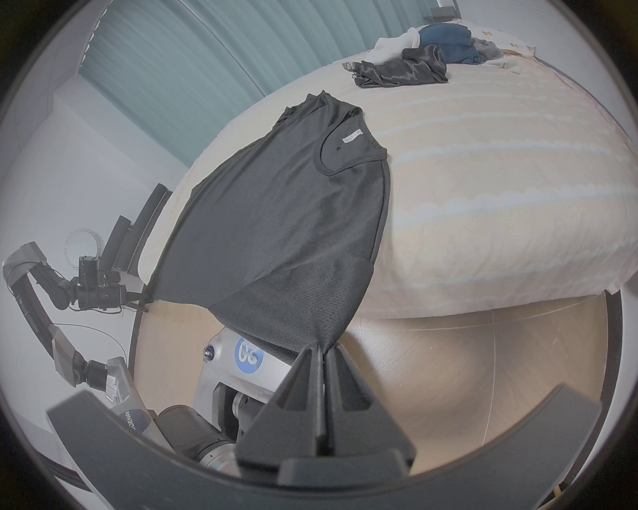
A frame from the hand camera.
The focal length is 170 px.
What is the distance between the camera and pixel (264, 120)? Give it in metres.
About 0.530 metres
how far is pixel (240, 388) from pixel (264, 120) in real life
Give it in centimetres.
About 85.2 centimetres
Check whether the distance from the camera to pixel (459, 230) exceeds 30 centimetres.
No
